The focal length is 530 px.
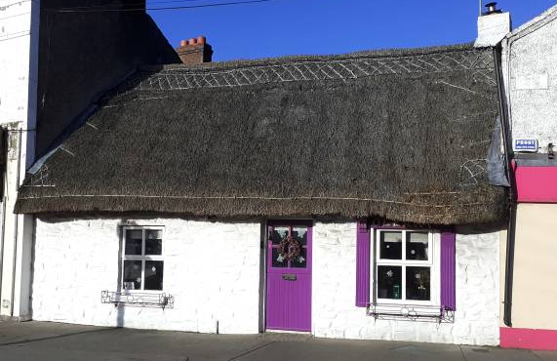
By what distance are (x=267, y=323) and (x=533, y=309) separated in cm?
441

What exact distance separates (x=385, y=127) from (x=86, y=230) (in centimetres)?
603

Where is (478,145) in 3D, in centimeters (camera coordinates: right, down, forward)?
(331, -57, 882)

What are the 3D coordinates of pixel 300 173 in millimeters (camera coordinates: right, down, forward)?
(389, -126, 9233)

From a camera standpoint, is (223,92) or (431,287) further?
(223,92)

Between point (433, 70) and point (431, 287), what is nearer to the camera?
point (431, 287)

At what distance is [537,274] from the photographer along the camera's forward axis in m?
8.44

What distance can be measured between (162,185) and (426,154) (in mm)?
4656

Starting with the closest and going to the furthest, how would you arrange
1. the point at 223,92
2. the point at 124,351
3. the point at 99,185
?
1. the point at 124,351
2. the point at 99,185
3. the point at 223,92

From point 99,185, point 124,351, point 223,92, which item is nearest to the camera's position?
point 124,351

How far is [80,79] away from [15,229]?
12.3 feet

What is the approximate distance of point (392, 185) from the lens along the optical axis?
867 centimetres

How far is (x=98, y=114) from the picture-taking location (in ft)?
38.6

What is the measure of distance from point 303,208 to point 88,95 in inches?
256

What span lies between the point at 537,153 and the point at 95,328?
841 centimetres

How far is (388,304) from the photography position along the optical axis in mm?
8929

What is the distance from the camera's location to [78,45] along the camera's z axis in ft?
40.1

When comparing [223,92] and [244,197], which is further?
[223,92]

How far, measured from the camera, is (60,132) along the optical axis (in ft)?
38.3

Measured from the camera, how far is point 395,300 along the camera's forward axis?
900cm

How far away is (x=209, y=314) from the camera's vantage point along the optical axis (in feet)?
31.6

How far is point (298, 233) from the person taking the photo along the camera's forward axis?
9.60 m

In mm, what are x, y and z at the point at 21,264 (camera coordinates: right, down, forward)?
(-5032, 1656, 10497)
